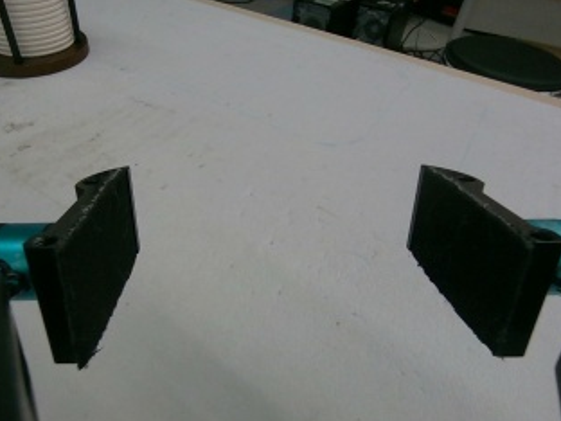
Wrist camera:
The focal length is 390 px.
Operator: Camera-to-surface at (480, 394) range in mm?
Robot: 174
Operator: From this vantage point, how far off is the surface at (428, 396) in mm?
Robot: 170
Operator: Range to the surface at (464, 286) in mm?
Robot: 93
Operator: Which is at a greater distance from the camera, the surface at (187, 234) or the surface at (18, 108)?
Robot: surface at (18, 108)
